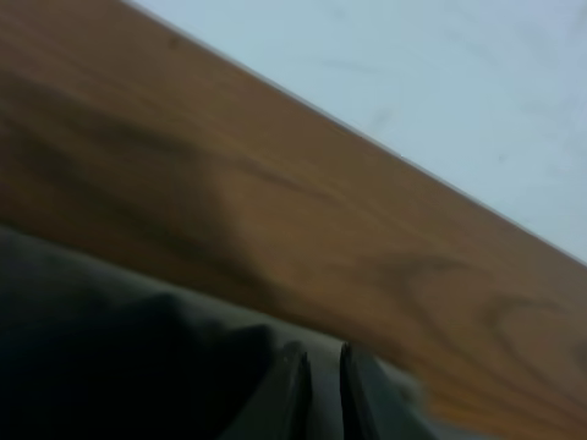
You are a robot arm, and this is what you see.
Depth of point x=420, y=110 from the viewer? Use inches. roughly 9.7 in
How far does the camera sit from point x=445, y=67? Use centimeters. roughly 21.8 cm
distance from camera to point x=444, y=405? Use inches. roughly 8.0 in
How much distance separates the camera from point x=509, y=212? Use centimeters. roughly 31.7 cm
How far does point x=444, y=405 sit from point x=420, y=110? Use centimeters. roughly 17.3 cm
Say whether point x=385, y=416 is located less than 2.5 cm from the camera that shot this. no
